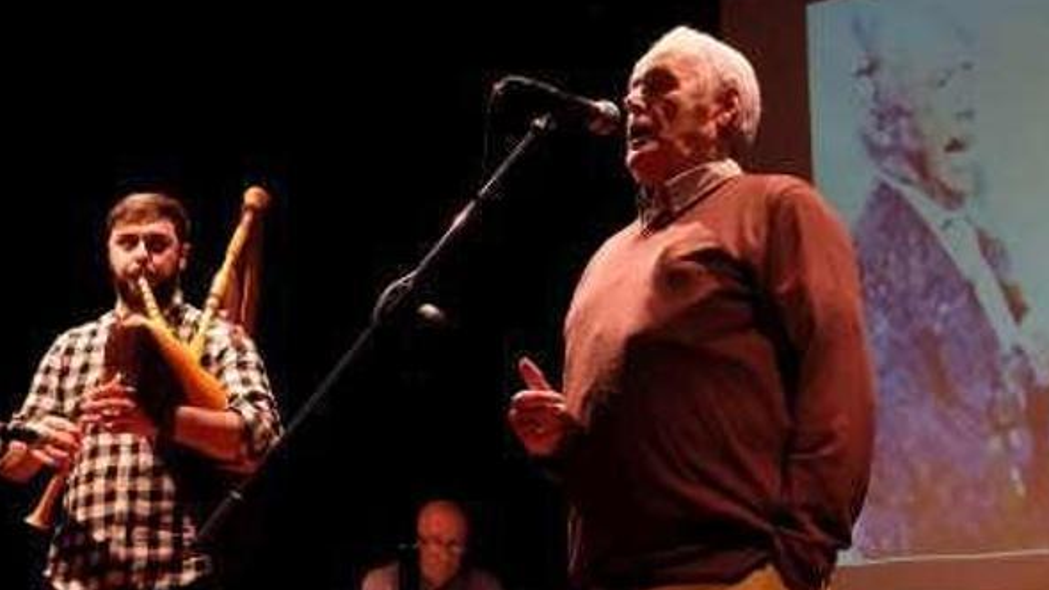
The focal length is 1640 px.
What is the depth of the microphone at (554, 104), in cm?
244.3
